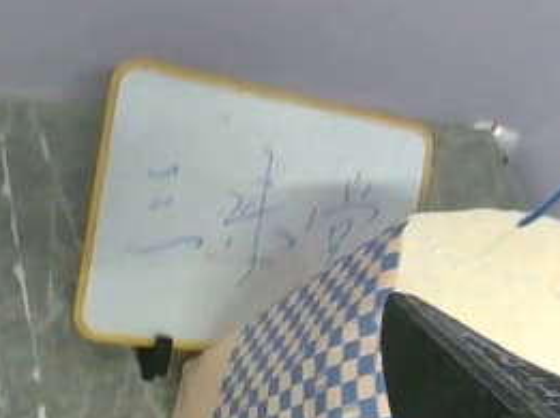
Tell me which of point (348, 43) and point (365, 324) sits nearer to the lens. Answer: point (365, 324)
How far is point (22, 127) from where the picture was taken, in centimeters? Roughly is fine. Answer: ~70 cm
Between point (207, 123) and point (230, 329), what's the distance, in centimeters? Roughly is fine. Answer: ~16 cm
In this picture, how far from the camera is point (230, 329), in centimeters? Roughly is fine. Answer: ~67 cm
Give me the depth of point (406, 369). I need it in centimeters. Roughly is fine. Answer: ~13 cm
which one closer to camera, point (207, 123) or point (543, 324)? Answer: point (543, 324)
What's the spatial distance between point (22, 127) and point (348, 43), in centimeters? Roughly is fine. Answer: ~31 cm
